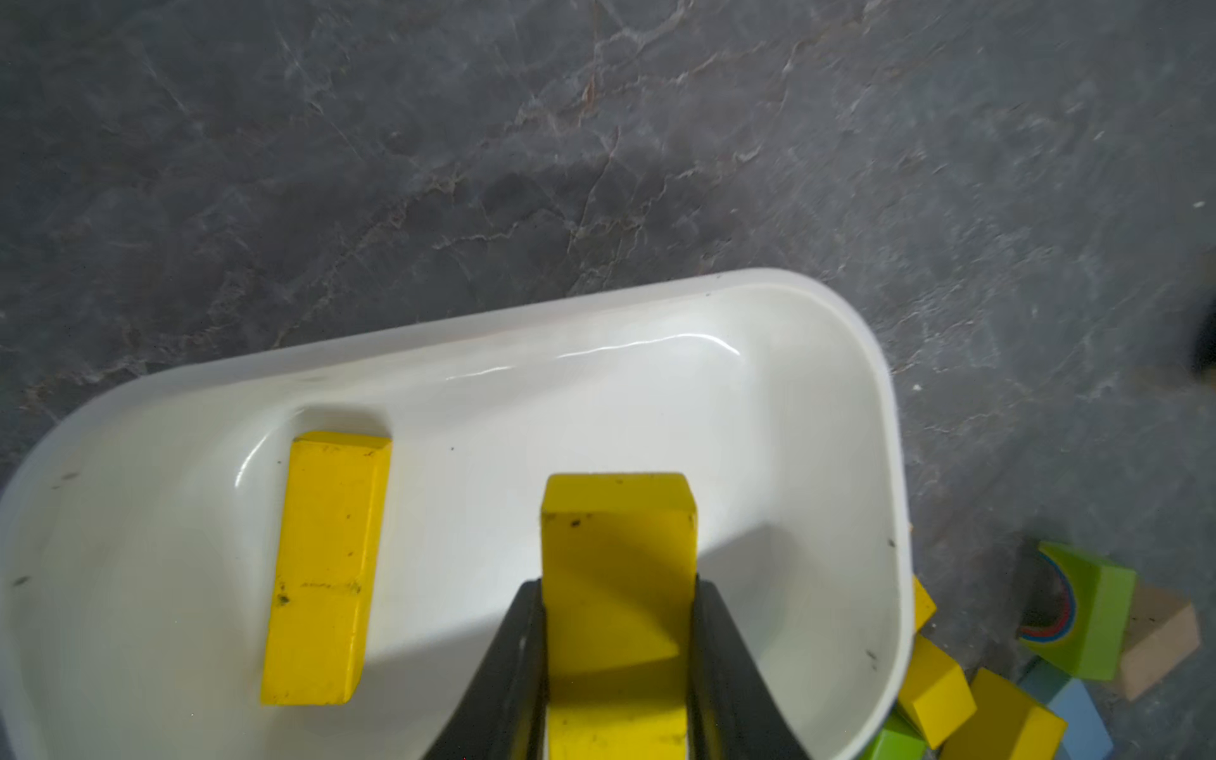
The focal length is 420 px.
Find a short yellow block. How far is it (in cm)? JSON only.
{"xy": [935, 700], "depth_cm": 20.5}
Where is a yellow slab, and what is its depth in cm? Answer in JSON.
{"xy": [926, 608], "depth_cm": 21.7}
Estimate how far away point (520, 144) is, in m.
0.17
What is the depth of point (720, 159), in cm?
19.2
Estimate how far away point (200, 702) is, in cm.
13.6
